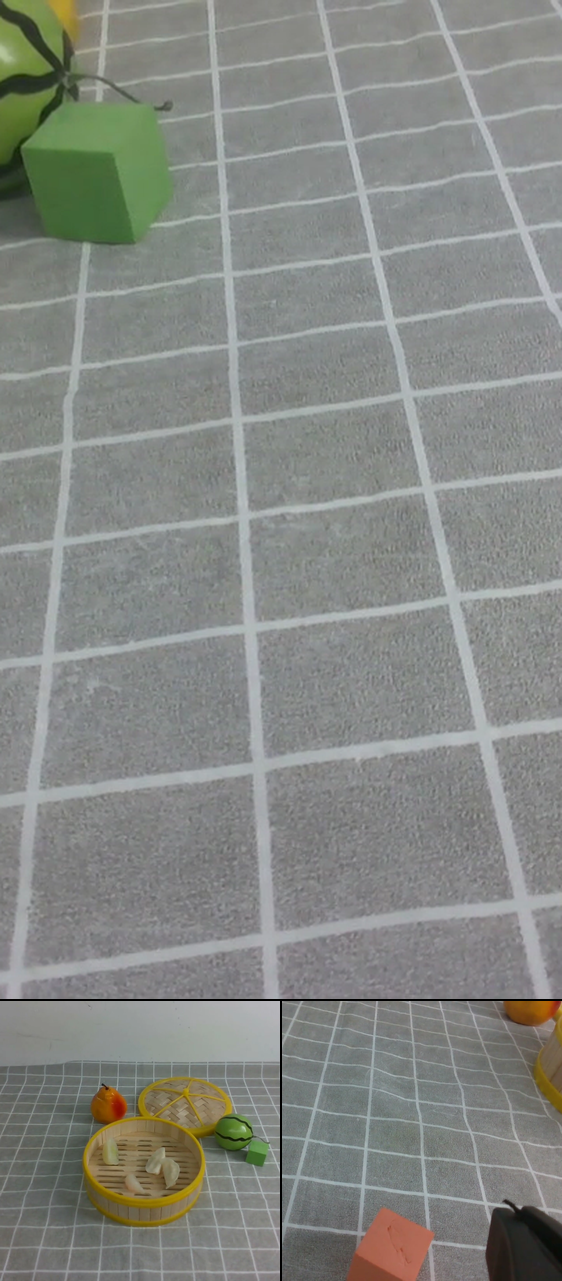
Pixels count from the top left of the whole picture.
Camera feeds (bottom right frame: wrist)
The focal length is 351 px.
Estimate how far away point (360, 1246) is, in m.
0.182
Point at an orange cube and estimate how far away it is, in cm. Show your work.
Pixel: (393, 1250)
Endpoints: (360, 1242), (420, 1267)
Apparent span = √((420 − 360)² + (1267 − 1242)²) = 65 px
Real span ≈ 3.4 cm
Depth = focal length × real span / apparent span = 351 × 3.4 / 65 = 18.4 cm
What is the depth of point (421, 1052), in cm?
42.0
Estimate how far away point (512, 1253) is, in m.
0.091
